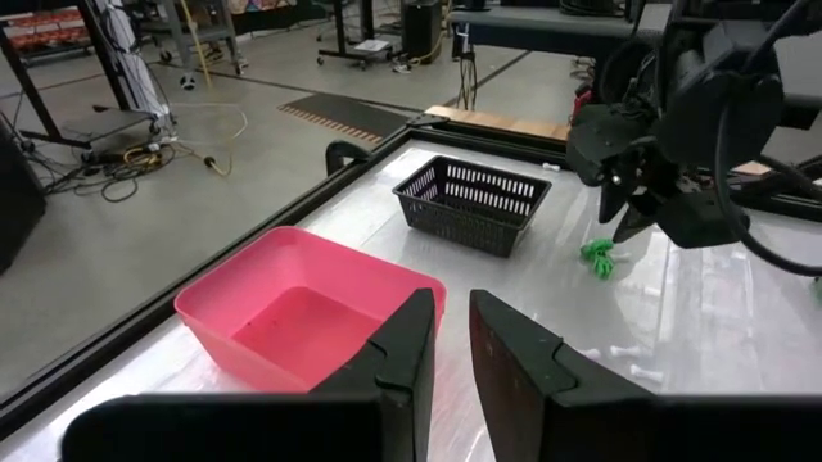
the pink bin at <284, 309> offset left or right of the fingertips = Left: 13.5cm
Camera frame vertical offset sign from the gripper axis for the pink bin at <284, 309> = Down
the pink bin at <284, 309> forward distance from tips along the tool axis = 25.1cm
